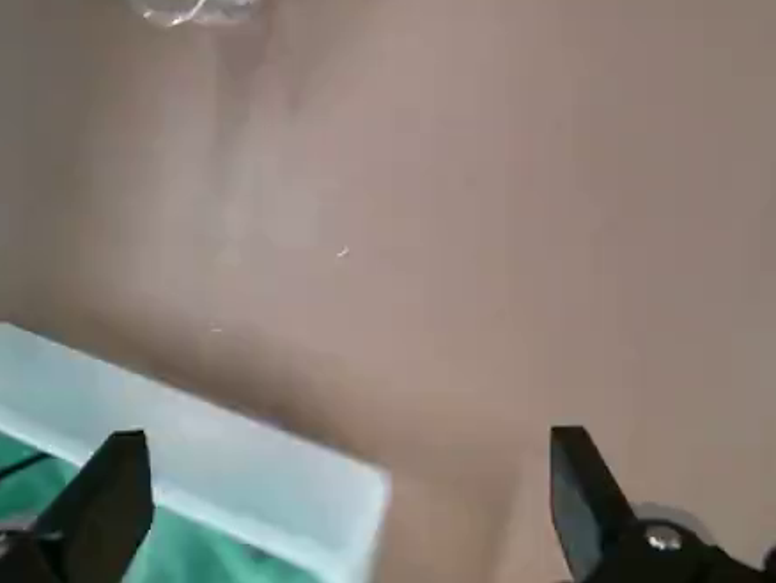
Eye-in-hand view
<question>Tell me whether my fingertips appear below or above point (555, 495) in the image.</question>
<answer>above</answer>
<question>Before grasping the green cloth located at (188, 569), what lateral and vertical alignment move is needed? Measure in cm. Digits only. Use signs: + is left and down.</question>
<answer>(+10.9, +18.6)</answer>
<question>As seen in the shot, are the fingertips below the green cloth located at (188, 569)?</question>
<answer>no</answer>
